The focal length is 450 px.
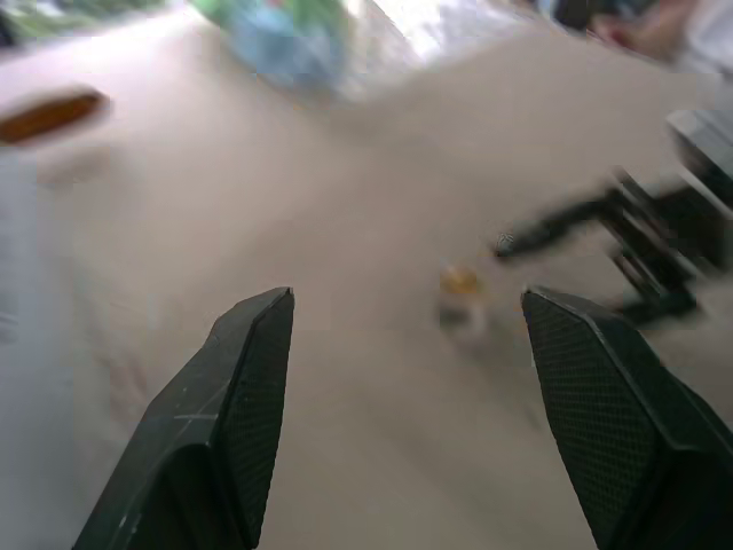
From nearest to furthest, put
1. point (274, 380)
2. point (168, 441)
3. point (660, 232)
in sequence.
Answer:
point (168, 441)
point (274, 380)
point (660, 232)

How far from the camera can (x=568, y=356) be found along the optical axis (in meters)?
0.082

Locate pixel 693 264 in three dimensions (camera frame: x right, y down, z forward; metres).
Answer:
(0.152, -0.005, 0.208)

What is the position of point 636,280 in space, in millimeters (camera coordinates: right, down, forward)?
(136, 2, 226)

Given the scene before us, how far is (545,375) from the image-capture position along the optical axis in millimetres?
93

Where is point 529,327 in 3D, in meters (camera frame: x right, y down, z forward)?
(0.037, 0.012, 0.102)

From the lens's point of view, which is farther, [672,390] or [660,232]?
[660,232]

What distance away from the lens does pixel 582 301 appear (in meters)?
0.085

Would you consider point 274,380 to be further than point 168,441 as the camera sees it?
Yes

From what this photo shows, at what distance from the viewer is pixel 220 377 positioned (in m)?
0.065

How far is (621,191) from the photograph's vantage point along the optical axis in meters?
0.222

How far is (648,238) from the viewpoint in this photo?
220 millimetres

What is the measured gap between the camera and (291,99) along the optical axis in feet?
1.477

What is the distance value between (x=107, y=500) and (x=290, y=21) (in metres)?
0.475

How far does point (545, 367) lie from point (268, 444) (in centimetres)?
5.7

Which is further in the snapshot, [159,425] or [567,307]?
[567,307]

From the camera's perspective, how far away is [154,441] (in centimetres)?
5.8

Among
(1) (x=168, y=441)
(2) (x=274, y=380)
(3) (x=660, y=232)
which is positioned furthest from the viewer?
(3) (x=660, y=232)

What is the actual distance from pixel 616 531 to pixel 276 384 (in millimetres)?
59

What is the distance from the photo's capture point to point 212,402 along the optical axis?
62 mm
